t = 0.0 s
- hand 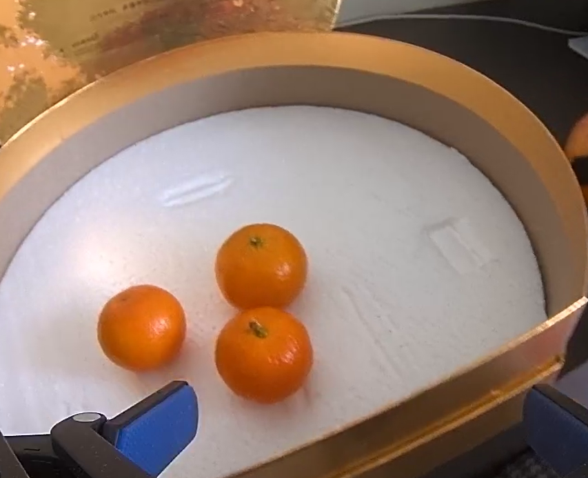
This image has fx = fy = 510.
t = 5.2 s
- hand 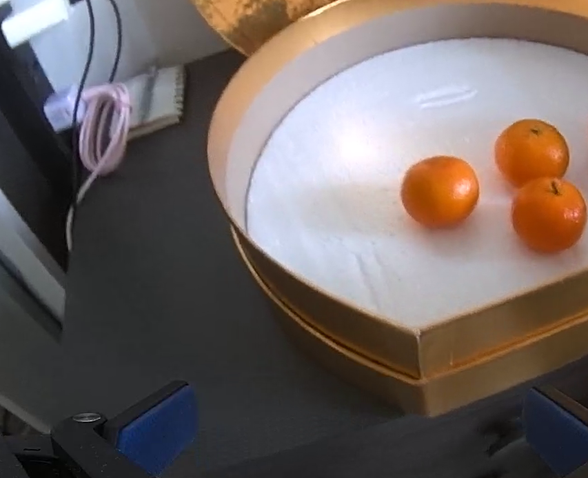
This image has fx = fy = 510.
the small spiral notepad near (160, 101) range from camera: 505 millimeters
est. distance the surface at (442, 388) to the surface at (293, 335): 91 millimeters
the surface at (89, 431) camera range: 91 millimeters
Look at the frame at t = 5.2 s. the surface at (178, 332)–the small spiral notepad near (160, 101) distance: 273 millimeters
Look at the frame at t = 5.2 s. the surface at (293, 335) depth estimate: 283 millimeters
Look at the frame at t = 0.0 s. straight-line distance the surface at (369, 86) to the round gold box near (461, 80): 83 millimeters
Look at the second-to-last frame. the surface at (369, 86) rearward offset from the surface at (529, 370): 187 millimeters
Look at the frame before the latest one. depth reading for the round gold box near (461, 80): 311 millimeters
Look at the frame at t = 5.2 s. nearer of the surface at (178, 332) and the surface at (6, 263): the surface at (178, 332)
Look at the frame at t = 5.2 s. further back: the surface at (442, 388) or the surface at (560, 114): the surface at (560, 114)
